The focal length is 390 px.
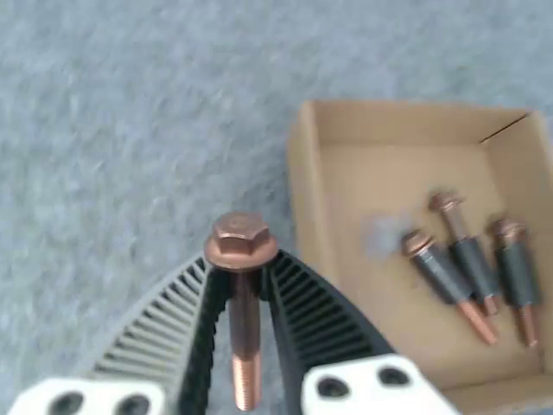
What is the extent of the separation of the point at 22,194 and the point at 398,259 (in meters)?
0.209

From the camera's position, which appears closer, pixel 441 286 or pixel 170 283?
pixel 170 283

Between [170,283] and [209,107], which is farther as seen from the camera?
[209,107]

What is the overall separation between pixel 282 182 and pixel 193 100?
7.7 centimetres

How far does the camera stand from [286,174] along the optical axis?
0.249 meters

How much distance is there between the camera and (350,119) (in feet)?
0.712

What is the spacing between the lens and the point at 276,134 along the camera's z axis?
0.253 meters

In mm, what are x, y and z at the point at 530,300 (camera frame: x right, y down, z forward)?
(146, 53, 222)

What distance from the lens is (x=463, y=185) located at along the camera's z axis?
247 mm

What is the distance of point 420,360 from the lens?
214mm

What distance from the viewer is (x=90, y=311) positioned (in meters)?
0.199

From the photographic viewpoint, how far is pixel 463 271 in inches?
8.77

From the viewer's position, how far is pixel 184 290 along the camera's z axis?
0.101 m

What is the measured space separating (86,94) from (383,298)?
0.208 m

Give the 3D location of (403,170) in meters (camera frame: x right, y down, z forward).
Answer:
(0.081, -0.022, 0.239)

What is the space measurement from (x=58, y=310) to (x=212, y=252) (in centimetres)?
13.2

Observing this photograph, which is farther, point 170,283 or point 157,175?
point 157,175
